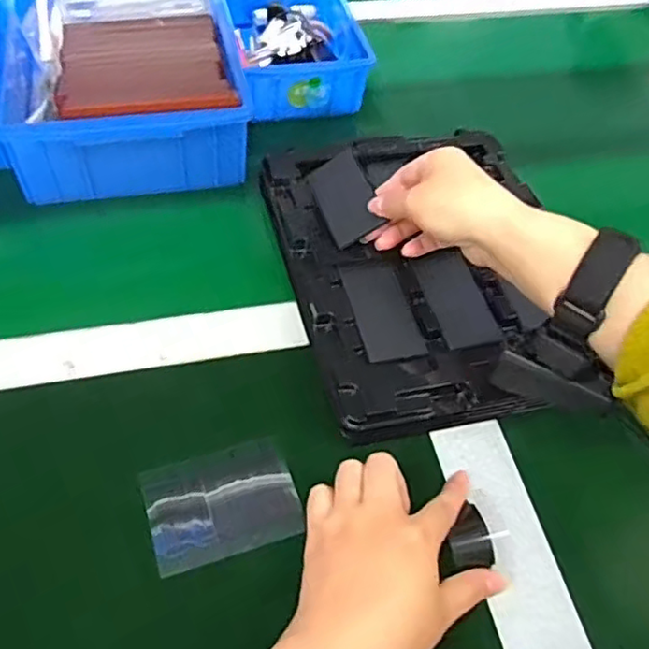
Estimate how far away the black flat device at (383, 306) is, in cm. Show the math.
Edges: (366, 263), (400, 360)
True span ≈ 7.5 cm
Span in the image = √((400 − 366)² + (360 − 263)²) = 103 px
Focal length ≈ 620 px
Distance from the camera = focal length × true span ÷ span in the image = 620 × 7.5 ÷ 103 = 45.1 cm
